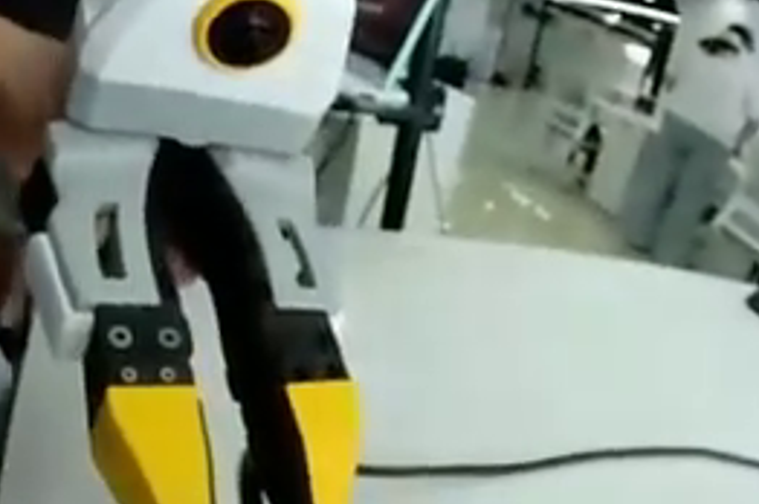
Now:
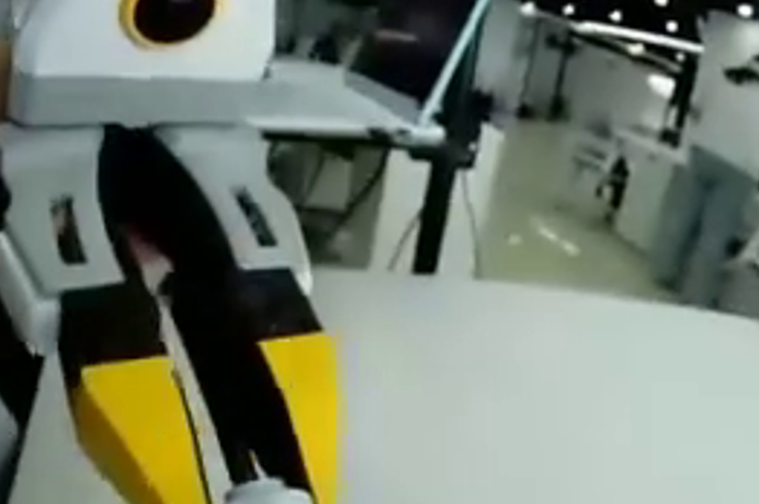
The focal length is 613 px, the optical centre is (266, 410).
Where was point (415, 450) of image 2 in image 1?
[381, 389]
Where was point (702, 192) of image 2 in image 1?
[677, 159]
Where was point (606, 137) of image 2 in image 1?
[581, 104]
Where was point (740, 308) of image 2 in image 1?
[712, 270]
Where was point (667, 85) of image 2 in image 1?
[643, 54]
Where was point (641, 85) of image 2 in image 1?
[617, 54]
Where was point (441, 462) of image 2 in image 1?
[406, 399]
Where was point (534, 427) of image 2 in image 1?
[494, 370]
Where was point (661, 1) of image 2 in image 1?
out of view
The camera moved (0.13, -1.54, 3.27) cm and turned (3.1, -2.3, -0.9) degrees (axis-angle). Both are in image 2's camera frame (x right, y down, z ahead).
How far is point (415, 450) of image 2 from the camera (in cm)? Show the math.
Match in image 1: (381, 389)
Lens distortion: small
Corrected for the turn = (381, 389) rotated by (-3.1, 2.3, 0.9) degrees = (407, 424)
Disparity in y = 424 − 450 = -26 px
Pixels from centre = 424 − 410 = 14 px
Depth = (focal length × move down − pixels from centre × move ahead) ÷ disparity = (613 × (-1.54) − 14 × 3.27) ÷ (-26) = (-944.02 − 45.78) ÷ (-26) = -989.8 ÷ (-26) = 38.1 cm
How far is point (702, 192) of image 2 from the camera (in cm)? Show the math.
Match in image 1: (677, 159)
Lens distortion: too large to triangulate
Estimated depth ≈ 267.0 cm
